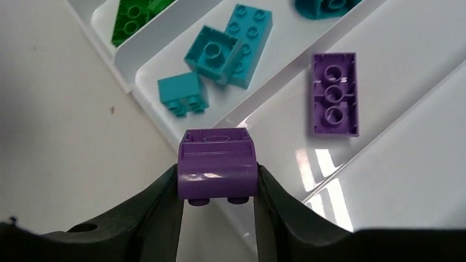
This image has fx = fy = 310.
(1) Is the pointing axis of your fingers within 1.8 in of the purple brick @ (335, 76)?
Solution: no
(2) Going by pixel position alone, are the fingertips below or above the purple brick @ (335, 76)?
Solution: below
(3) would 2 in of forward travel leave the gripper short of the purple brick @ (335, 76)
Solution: yes
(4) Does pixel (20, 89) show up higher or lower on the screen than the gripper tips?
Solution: higher
